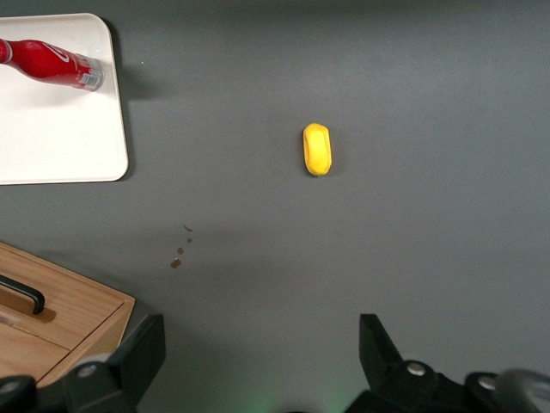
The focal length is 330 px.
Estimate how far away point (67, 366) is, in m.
0.440
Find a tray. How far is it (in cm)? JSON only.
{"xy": [62, 135], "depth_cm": 56.5}
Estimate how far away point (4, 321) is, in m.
0.470
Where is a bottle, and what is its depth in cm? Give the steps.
Pixel: (46, 64)
Edges: (44, 81), (56, 46)
Span in pixels = √((56 - 44)² + (81 - 46)²) = 37 px
Real span ≈ 5.1 cm
Distance = focal length × real span / span in pixels = 330 × 5.1 / 37 = 45.5 cm
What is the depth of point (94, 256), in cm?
61.4
